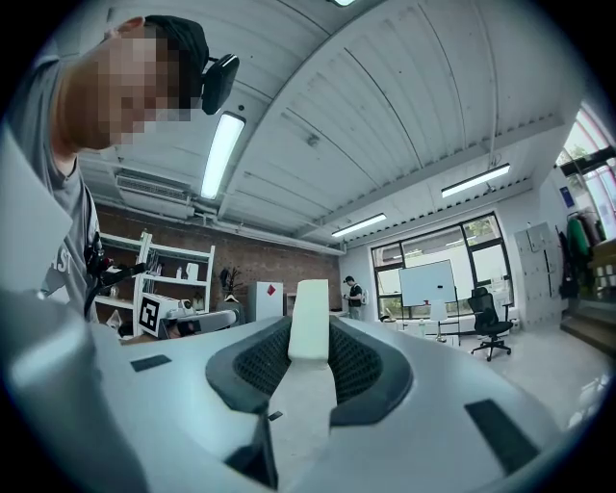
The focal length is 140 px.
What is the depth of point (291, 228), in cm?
374.6
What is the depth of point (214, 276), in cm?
247.3
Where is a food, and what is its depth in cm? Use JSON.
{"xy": [311, 319], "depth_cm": 9.1}
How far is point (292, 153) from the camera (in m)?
1.618
